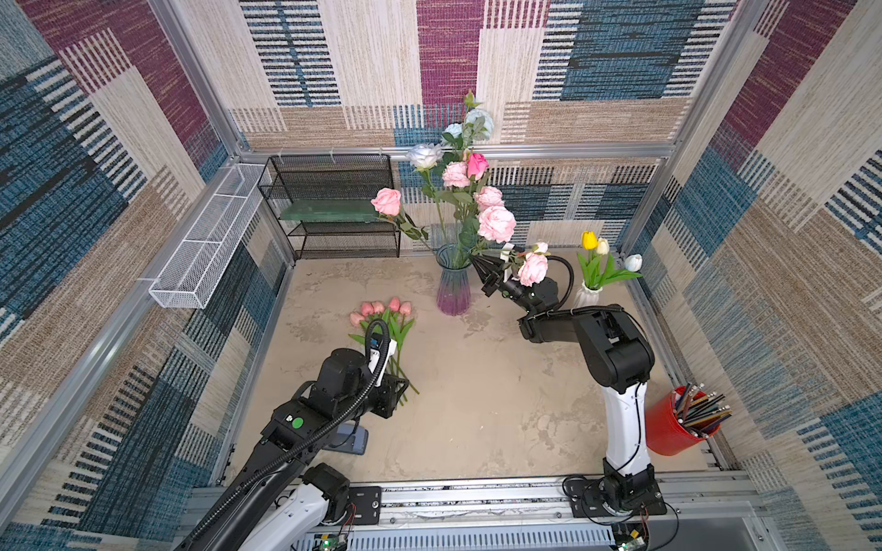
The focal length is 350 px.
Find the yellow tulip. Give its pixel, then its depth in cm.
(589, 241), 83.3 cm
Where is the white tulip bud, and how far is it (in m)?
(634, 262), 0.784 m
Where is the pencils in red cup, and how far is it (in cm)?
(698, 412), 75.5 cm
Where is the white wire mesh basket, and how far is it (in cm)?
(230, 203), 88.2 cm
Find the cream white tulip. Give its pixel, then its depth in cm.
(602, 247), 83.2 cm
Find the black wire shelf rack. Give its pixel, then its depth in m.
(325, 203), 1.084 m
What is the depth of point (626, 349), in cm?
58.8
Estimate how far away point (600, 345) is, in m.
0.589
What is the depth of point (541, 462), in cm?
81.0
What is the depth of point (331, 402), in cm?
53.5
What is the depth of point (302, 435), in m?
0.488
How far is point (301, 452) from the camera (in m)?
0.476
